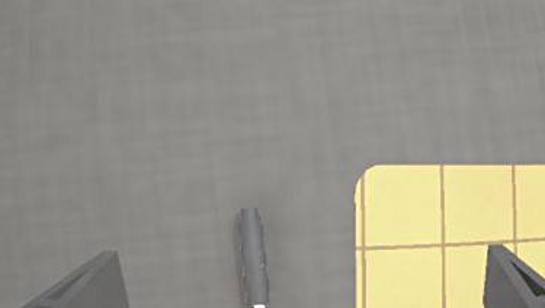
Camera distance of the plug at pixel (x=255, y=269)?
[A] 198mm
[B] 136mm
[A]
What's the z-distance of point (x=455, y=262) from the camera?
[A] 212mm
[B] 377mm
[A]
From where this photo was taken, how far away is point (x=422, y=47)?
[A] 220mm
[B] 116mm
[A]
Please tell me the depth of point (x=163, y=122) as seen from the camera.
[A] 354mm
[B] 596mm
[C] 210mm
[C]
